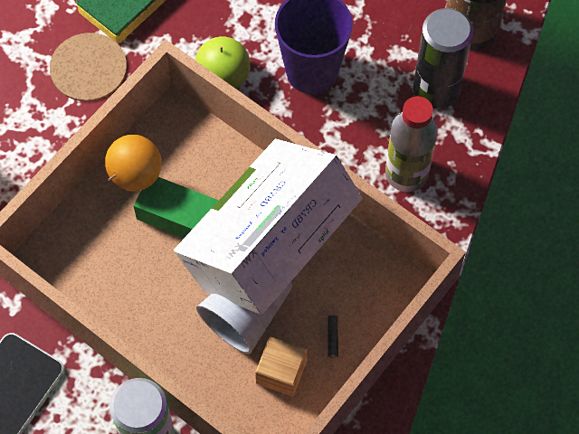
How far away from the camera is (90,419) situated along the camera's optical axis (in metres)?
1.489

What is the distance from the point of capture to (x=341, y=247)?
5.127 feet

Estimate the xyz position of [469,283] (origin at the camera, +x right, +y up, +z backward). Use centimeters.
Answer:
(30.6, -11.3, -249.0)

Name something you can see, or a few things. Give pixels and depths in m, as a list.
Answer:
- can (442, 57): 1.525 m
- bottle (412, 146): 1.495 m

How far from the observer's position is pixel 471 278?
8.184ft

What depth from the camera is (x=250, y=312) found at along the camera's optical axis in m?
1.464

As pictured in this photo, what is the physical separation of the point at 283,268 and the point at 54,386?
0.273 meters

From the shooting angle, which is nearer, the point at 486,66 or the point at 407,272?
the point at 407,272

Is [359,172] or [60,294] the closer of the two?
[60,294]

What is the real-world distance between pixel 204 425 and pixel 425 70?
1.470 ft

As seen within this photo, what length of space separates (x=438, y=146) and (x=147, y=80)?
0.327 metres

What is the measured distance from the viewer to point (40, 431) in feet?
4.869

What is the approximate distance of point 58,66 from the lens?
5.413ft

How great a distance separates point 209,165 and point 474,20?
33.2 centimetres

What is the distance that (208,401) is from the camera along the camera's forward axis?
149.4cm

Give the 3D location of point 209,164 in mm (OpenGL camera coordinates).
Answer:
(-88, 58, -1602)

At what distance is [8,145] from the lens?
1.614 m
